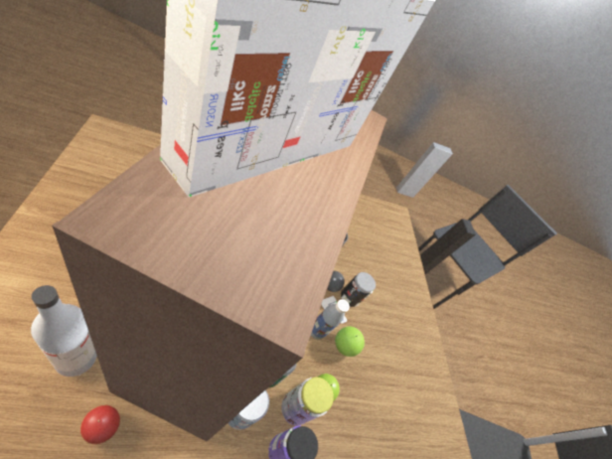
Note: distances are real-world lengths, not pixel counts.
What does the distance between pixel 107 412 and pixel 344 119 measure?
671mm

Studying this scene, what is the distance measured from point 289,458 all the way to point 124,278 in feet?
1.761

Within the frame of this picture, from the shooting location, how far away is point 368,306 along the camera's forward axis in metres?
1.052

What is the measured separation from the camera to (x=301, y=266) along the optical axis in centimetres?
32.4

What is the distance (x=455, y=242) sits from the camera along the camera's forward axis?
172.6cm

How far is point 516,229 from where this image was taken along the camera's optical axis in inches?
86.65

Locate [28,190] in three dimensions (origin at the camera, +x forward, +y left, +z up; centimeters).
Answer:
(186.0, 159.2, 22.5)

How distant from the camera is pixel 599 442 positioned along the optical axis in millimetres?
1264

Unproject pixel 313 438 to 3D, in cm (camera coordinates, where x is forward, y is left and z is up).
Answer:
(64.2, -1.5, -41.1)

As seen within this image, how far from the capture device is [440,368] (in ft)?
3.316

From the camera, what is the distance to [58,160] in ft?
3.152

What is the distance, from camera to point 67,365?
611mm

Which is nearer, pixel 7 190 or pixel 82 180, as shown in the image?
pixel 82 180

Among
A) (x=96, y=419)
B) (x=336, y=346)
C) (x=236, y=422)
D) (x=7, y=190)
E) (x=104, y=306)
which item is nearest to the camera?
(x=104, y=306)

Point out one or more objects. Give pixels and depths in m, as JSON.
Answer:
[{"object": "jar", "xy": [293, 448], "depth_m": 0.619}, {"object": "bottle", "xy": [62, 333], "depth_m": 0.529}]

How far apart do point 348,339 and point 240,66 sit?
2.537ft

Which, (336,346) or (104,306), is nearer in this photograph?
(104,306)

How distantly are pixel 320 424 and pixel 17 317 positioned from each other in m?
0.718
